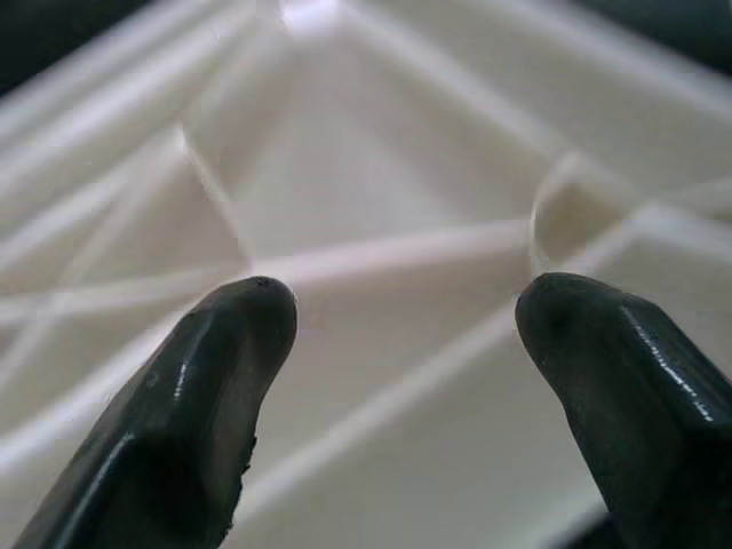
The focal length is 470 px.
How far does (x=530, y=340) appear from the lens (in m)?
0.098

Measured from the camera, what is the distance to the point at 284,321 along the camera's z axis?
9.6cm

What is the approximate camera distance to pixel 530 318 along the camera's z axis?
96mm

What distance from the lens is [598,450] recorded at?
7.4 centimetres

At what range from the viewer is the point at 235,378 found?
0.068 metres

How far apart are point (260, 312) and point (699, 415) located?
67 mm

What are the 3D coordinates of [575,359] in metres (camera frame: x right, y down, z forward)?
(0.035, 0.014, 0.080)

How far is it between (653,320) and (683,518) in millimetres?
25

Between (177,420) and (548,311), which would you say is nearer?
(177,420)

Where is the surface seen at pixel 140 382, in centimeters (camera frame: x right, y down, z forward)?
(-3.1, 1.4, 6.2)

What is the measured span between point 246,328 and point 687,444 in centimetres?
6.4

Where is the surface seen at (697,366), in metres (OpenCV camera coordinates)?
(0.043, 0.012, 0.061)

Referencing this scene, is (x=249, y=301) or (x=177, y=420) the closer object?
(x=177, y=420)

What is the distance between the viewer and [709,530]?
0.186 feet

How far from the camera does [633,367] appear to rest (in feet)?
0.212

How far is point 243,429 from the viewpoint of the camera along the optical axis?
0.073 m

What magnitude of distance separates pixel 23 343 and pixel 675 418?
24.1 cm

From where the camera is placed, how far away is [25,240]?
0.762 feet
